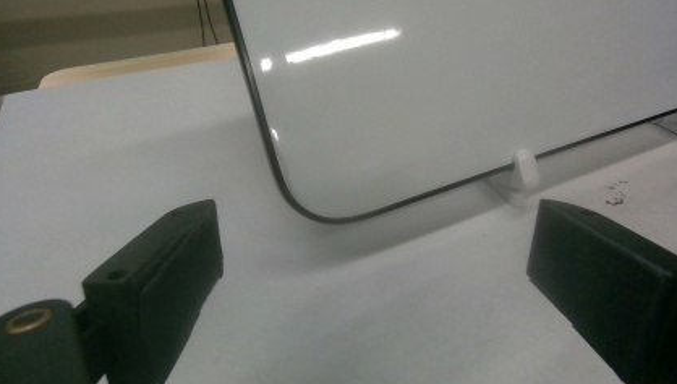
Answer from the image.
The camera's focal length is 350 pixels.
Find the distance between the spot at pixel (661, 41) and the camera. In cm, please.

Approximately 22.9 centimetres.

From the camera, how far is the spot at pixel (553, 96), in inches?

Approximately 8.1 inches.

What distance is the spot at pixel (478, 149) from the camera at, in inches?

Approximately 7.6 inches.

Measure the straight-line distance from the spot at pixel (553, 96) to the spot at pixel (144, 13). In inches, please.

Approximately 53.9 inches.

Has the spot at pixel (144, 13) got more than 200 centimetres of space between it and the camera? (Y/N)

N.

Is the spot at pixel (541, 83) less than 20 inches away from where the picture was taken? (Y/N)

Y.

